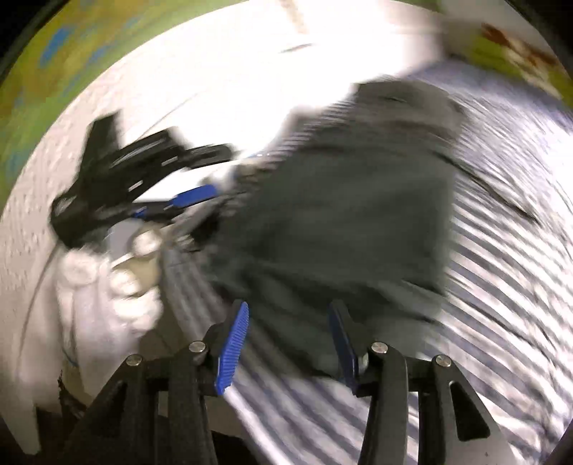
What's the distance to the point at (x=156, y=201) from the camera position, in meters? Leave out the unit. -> 0.22
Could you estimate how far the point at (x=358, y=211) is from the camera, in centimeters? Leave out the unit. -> 22
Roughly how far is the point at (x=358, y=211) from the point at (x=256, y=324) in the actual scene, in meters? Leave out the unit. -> 0.16
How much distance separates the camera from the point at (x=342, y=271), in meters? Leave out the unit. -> 0.19
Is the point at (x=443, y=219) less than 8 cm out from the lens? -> no
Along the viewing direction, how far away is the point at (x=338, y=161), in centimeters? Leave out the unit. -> 27
